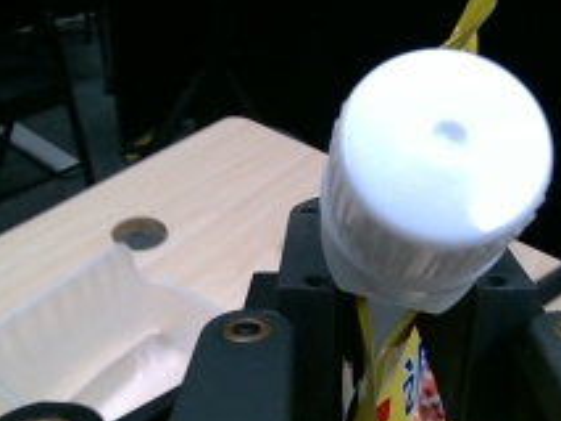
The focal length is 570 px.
**Question:** What distance separates the white cap at (441, 180) from the camera in metres?
**Answer:** 0.064m.

**Question:** How far into the scene is the container at (93, 330), counting from the camera in metres?
**Answer:** 0.402m.

**Question:** In this image, which is closer: pixel (446, 267) or pixel (148, 135)?
**Answer:** Pixel (446, 267).

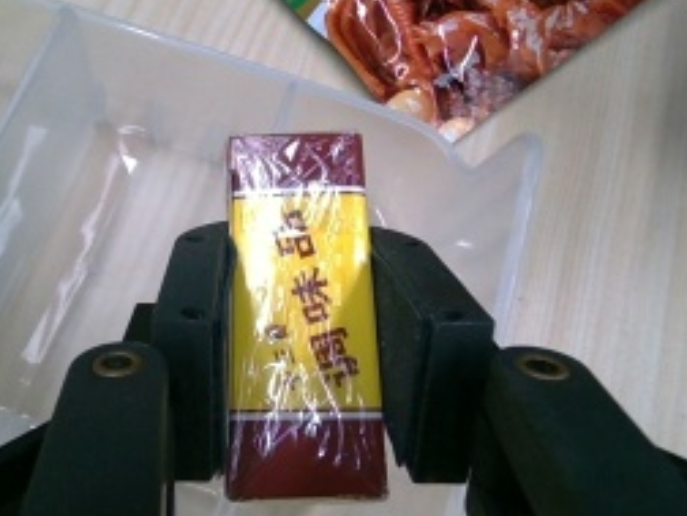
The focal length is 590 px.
**Question:** What distance separates pixel (66, 170) from the camera in metres?
**Answer:** 0.216m.

**Question:** How far into the scene is pixel (633, 151), counting from the camera in metres?
**Answer:** 0.272m.

**Question:** In this image, which is closer: pixel (685, 345) or pixel (110, 361)?
**Answer:** Pixel (110, 361).

